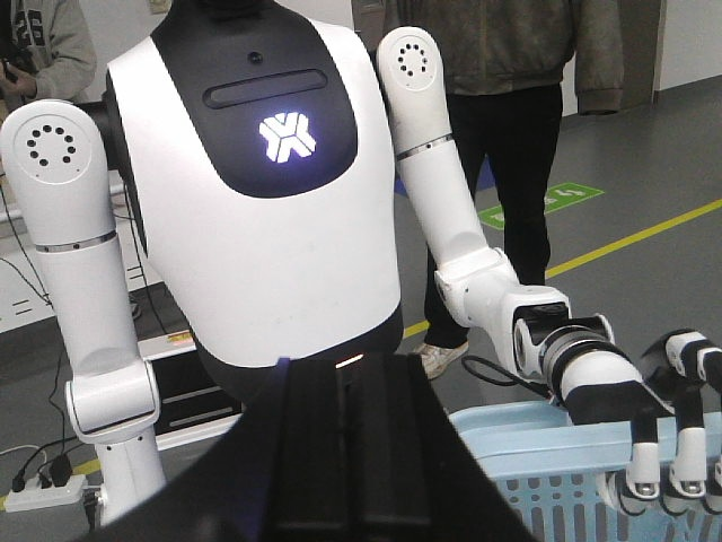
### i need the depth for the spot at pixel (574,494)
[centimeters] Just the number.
42.3

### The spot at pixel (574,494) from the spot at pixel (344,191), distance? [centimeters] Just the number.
35.6

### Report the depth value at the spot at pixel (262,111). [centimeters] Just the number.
57.5

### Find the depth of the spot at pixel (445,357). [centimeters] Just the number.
200.5

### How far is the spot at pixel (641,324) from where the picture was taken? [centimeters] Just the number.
210.9

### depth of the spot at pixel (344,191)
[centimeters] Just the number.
61.1

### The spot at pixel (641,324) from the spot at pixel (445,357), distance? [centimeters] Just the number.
76.6

